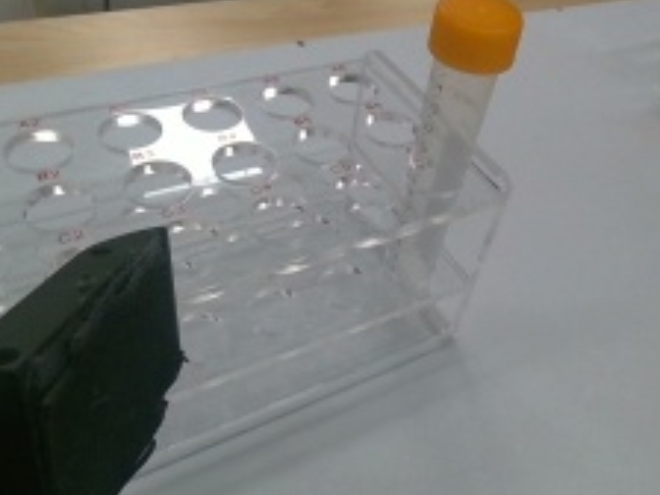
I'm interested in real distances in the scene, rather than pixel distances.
- Measure how far pixel [66, 372] and pixel [243, 7] are from each other.
- ~41 centimetres
- Is pixel [154, 408] at less than 20 centimetres from the camera? Reply YES or NO.
- YES
- What's the camera's distance to pixel [66, 372]?
- ~7 centimetres
- 18 centimetres — is pixel [546, 275] closer than that to the camera? Reply YES or NO.
- NO
- How far are pixel [581, 122] and pixel [546, 275] from each other?
- ~13 centimetres
